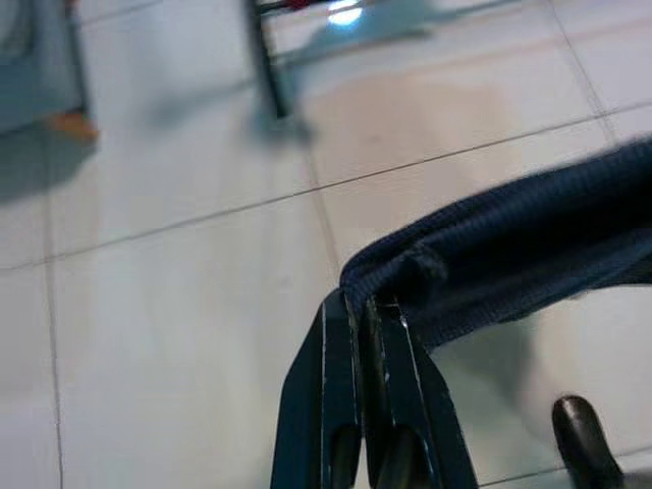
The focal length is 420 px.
what depth is the spot at [579, 35] at
[A] 281.7 centimetres
[B] 81.2 centimetres
[C] 151.3 centimetres
B
The spot at [327, 358] and the spot at [427, 147]: which of them is farther from the lens?
[A] the spot at [327, 358]
[B] the spot at [427, 147]
B
From the viewpoint of this shot, is the spot at [233, 245] under 180 centimetres away?
[A] Yes
[B] No
A
